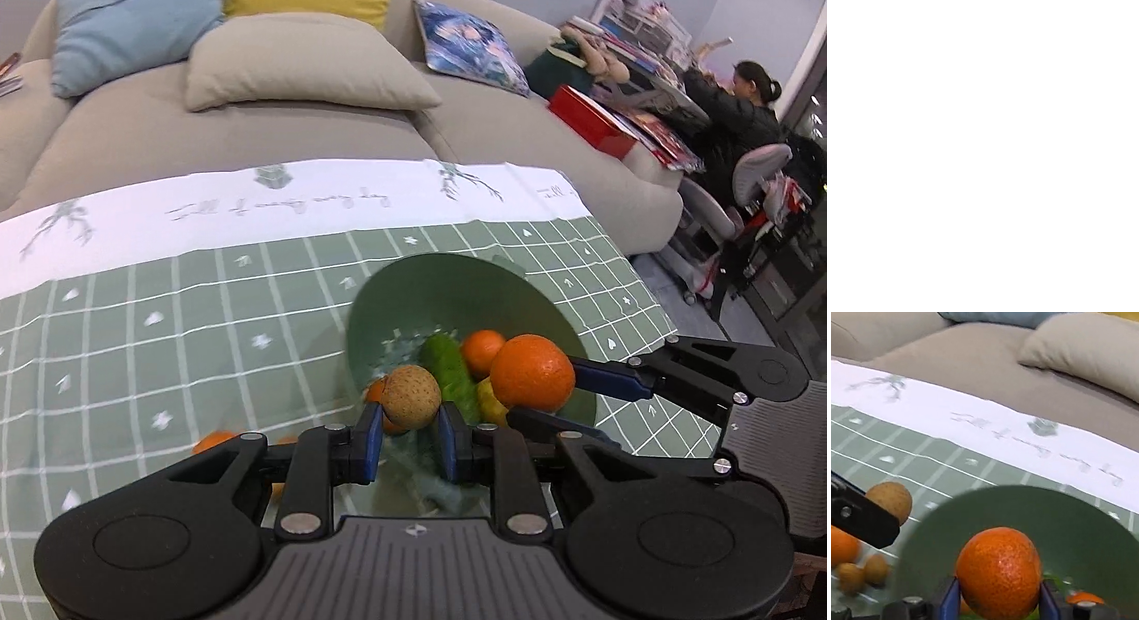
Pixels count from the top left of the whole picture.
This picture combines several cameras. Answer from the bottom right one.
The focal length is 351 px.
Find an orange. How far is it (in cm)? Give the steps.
Location: (999, 575)
Endpoints: (954, 565), (1040, 583)
Apparent span = sqrt((1040 - 954)^2 + (583 - 565)^2) = 88 px
Real span ≈ 3.6 cm
Depth = focal length * real span / apparent span = 351 * 3.6 / 88 = 14.4 cm
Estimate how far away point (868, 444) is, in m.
0.436
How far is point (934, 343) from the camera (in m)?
0.757
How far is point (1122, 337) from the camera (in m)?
0.686
